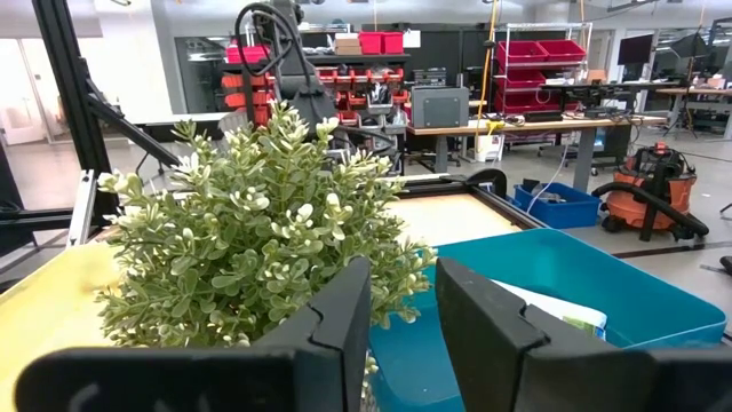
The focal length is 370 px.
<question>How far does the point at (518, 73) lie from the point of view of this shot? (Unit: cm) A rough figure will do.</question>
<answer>Approximately 296 centimeters.</answer>
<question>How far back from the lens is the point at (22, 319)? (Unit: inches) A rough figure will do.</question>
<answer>Approximately 14 inches.</answer>
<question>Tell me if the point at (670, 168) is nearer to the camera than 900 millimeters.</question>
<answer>No.</answer>
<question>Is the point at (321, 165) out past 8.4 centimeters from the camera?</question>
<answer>Yes.</answer>
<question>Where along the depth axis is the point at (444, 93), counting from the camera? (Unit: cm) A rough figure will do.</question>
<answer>Approximately 205 centimeters.</answer>
